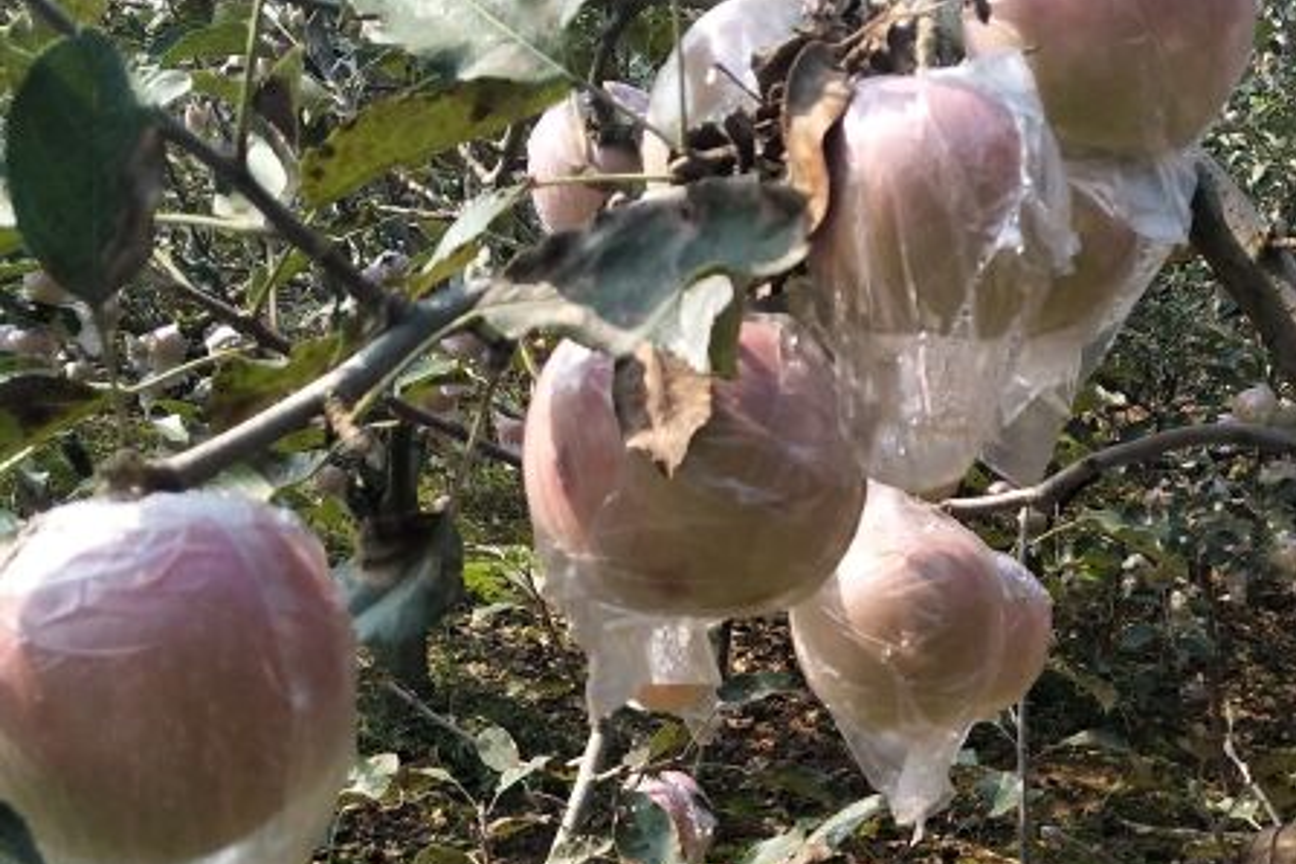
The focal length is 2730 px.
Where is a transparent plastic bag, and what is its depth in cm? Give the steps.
Pixel: (935, 259)
Endpoints: (906, 491), (969, 62)
Span in the image = √((969 − 906)² + (491 − 62)²) = 434 px
Real span ≈ 11.5 cm
Depth = focal length × real span ÷ span in the image = 2730 × 11.5 ÷ 434 = 72.3 cm
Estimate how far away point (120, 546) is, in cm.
65.9
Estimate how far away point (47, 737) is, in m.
0.66
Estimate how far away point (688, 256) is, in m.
0.64
